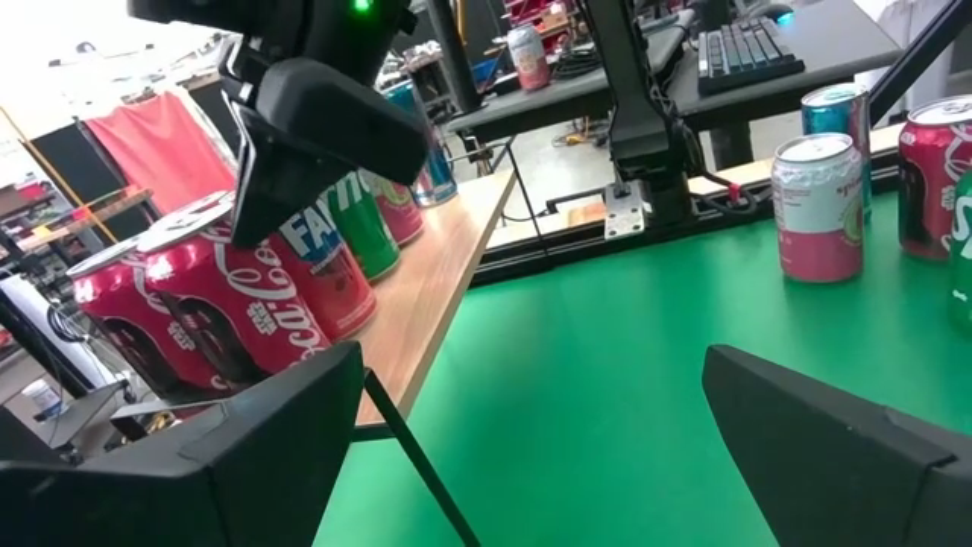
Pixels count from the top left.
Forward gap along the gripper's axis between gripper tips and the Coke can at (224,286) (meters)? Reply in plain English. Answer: Looking down the gripper's axis, the fingertips are behind the Coke can at (224,286) by 0.153 m.
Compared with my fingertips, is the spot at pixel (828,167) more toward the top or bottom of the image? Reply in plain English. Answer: The spot at pixel (828,167) is closer to the top edge than the fingertips.
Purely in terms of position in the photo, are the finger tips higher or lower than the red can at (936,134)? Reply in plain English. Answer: The finger tips are lower in the photo.
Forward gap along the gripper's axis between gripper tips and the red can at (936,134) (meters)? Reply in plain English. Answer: Looking down the gripper's axis, the fingertips are behind the red can at (936,134) by 0.287 m.
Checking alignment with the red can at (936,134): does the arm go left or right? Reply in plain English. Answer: Relative to my fingers, the red can at (936,134) is on my right.
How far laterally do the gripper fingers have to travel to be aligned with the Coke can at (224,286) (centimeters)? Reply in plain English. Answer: The left/right displacement of the Coke can at (224,286) relative to the tool tip is 15.6 cm left.
